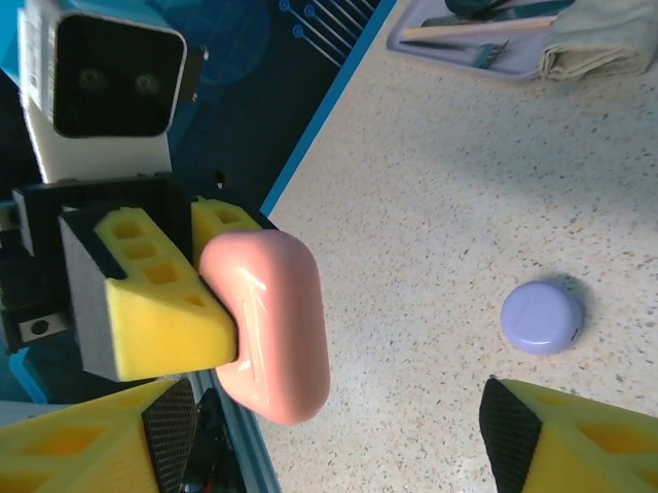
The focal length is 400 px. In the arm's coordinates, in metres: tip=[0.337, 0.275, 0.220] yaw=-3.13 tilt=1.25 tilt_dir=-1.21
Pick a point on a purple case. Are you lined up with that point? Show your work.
Purple case: pixel (517, 66)
Where the gripper would land if it went straight down: (632, 479)
Offset right in the image ≈ 0.044 m (measured parallel to the ground, though from here the point appears left of the landing spot)
Offset up in the image ≈ 0.333 m
Image right, in the arm's axes = (cos(yaw), sin(yaw)) = (cos(-3.13), sin(-3.13)) = (-1.000, -0.012)
Image up, in the arm's axes = (-sin(yaw), cos(yaw)) = (0.012, -1.000)
Move = offset right × image right + offset up × image up = 0.044 × (-1.000, -0.012) + 0.333 × (0.012, -1.000) = (-0.040, -0.334) m
Target = tip + move = (0.337, 0.275) + (-0.040, -0.334) = (0.297, -0.059) m
Length of the move = √((-0.040)² + (-0.334)²) = 0.336 m
Lined up (within 0.02 m)? 0.336 ≥ 0.02, so no
